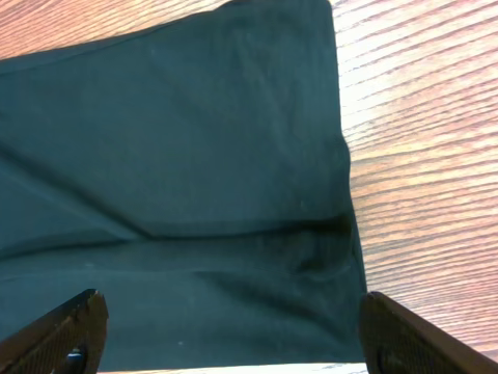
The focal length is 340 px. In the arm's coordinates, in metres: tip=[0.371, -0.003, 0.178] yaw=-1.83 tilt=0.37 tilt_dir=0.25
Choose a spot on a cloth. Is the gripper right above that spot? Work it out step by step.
Cloth: at (127, 161)
Going straight down, the gripper lands at: (274, 203)
Offset right in the image ≈ -0.132 m
Offset up in the image ≈ 0.033 m
Image right, in the arm's axes = (cos(yaw), sin(yaw)) = (cos(-1.83), sin(-1.83)) = (-0.256, -0.967)
Image up, in the arm's axes = (-sin(yaw), cos(yaw)) = (0.967, -0.256)
Move = offset right × image right + offset up × image up = -0.132 × (-0.256, -0.967) + 0.033 × (0.967, -0.256) = (0.066, 0.119) m
Target = tip + move = (0.371, -0.003) + (0.066, 0.119) = (0.437, 0.116) m
Length of the move = √(0.066² + 0.119²) = 0.136 m
Lined up (within 0.02 m)? 0.136 ≥ 0.02, so no
